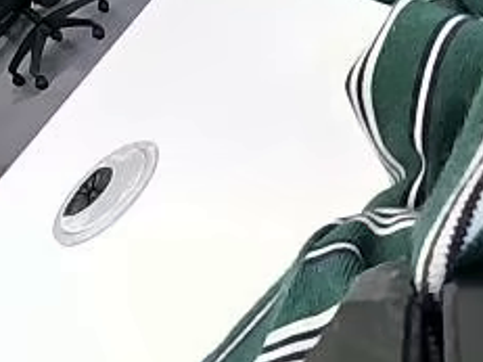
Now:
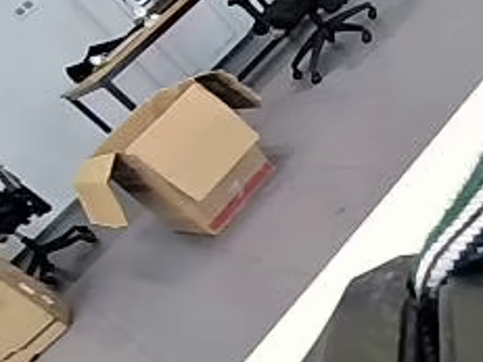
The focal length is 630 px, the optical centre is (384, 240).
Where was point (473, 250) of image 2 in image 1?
on the gripper
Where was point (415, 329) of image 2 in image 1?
on the gripper
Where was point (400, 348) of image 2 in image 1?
on the gripper
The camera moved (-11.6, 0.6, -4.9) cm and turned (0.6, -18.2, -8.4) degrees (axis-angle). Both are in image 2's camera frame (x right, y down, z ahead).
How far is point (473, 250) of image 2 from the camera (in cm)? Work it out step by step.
In image 1: it moves with the camera, so can't triangulate
Depth by eye ≈ 7.9 cm
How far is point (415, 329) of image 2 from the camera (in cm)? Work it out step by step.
In image 1: it moves with the camera, so can't triangulate
Depth by eye ≈ 7.3 cm
